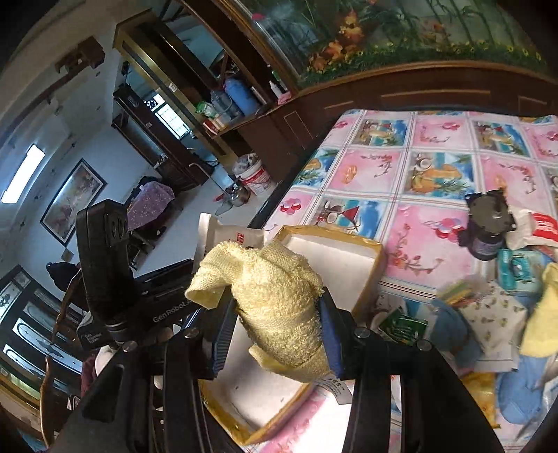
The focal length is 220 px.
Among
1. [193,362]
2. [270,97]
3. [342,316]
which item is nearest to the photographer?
[193,362]

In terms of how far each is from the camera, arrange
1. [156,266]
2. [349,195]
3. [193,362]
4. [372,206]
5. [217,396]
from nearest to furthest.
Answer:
[193,362], [217,396], [372,206], [349,195], [156,266]

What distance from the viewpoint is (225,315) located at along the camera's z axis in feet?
0.302

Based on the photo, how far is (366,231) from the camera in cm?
29.7

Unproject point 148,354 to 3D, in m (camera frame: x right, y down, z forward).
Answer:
(-0.051, 0.047, 0.065)

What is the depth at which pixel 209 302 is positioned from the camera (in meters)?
0.120

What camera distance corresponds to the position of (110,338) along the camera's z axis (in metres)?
0.107

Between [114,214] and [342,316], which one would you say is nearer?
[342,316]

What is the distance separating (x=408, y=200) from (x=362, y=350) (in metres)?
0.291

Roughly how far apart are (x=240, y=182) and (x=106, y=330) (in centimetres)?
219.0

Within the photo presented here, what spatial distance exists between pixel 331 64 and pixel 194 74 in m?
1.400

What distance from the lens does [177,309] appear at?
0.132 metres

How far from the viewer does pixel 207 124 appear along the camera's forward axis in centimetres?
174.5

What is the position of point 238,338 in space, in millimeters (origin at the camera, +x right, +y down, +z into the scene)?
(-58, 158, 300)

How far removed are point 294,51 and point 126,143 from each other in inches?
170.33

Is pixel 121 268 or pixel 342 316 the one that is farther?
pixel 121 268

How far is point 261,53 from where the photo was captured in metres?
1.021

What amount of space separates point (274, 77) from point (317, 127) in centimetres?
47.6

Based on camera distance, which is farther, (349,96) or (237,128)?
(237,128)

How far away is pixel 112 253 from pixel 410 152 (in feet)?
1.520

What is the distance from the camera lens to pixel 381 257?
224 mm

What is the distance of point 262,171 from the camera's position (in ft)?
6.220

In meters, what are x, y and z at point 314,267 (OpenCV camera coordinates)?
(0.055, 0.046, 0.311)
